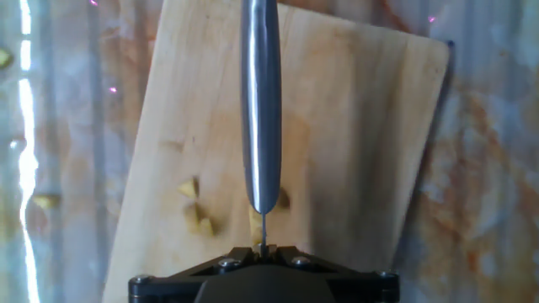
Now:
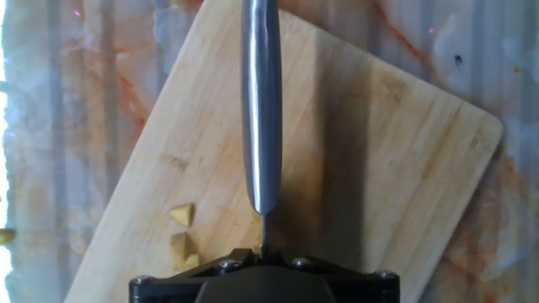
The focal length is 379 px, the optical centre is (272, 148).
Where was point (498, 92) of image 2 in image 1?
[482, 74]
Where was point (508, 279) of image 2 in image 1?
[490, 239]
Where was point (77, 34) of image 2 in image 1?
[114, 24]
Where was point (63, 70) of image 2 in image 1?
[101, 55]
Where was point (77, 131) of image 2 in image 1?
[113, 109]
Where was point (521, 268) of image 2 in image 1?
[502, 229]
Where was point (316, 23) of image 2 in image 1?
[322, 14]
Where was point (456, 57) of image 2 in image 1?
[445, 43]
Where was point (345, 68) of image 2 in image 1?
[348, 53]
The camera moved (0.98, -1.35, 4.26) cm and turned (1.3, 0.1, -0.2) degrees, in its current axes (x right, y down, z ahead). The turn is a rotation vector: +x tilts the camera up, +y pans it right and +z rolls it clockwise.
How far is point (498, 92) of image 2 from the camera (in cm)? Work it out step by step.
In image 1: (482, 74)
Lens distortion: small
With the camera's turn undone = (482, 74) rotated by (-1.3, -0.1, 0.2) degrees = (481, 84)
Shift in x = 481 - 498 = -17 px
Pixels from centre = 481 - 272 = 209 px
Depth = (focal length * move right - pixels from centre * move ahead) / shift = (379 * 0.98 - 209 * 4.26) / (-17) = (371.42 - 890.34) / (-17) = -518.92 / (-17) = 30.5 cm
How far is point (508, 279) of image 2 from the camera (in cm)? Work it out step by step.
In image 1: (490, 239)
Lens distortion: small
With the camera's turn undone = (490, 239) rotated by (-1.3, -0.1, 0.2) degrees = (490, 249)
Shift in y = 249 - 279 = -30 px
Pixels from centre = 249 - 148 = 101 px
Depth = (focal length * move down - pixels from centre * move ahead) / shift = (379 * (-1.35) - 101 * 4.26) / (-30) = (-511.65 - 430.26) / (-30) = -941.91 / (-30) = 31.4 cm
